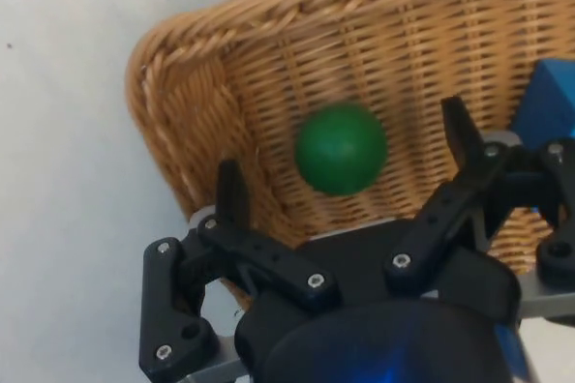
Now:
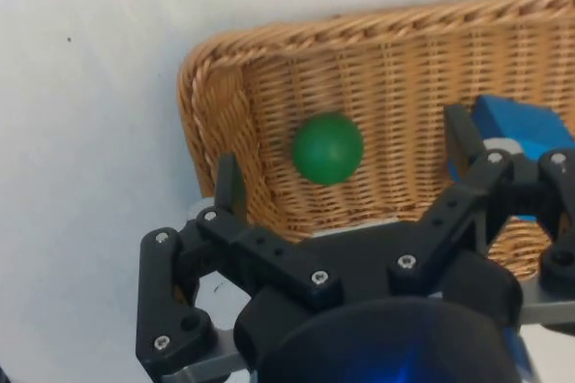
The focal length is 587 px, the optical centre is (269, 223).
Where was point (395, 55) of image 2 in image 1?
[419, 19]
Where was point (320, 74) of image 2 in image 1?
[323, 55]
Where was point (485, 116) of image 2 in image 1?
[547, 86]
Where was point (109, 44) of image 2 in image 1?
[60, 44]
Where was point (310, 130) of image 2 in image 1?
[315, 128]
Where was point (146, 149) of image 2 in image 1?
[127, 165]
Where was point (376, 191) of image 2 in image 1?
[412, 191]
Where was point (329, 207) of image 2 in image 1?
[355, 215]
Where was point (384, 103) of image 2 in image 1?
[412, 83]
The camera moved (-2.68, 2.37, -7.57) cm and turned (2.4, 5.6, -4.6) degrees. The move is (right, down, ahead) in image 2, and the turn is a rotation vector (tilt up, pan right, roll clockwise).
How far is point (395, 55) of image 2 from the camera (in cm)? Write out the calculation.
In image 1: (419, 19)
Lens distortion: small
With the camera's turn undone = (419, 19) rotated by (-2.4, -5.6, 4.6) degrees = (372, 60)
Shift in x = 372 - 395 = -23 px
Pixels from centre = 372 - 269 = 103 px
Depth = (focal length · move right - pixels from centre · move ahead) / shift = (587 · (-2.68) - 103 · (-7.57)) / (-23) = (-1573.16 - (-779.71)) / (-23) = -793.45 / (-23) = 34.5 cm
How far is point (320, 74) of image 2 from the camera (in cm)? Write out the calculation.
In image 1: (323, 55)
Lens distortion: small
With the camera's turn undone = (323, 55) rotated by (-2.4, -5.6, 4.6) degrees = (277, 85)
Shift in x = 277 - 320 = -43 px
Pixels from centre = 277 - 269 = 8 px
Depth = (focal length · move right - pixels from centre · move ahead) / shift = (587 · (-2.68) - 8 · (-7.57)) / (-43) = (-1573.16 - (-60.56)) / (-43) = -1512.6 / (-43) = 35.2 cm
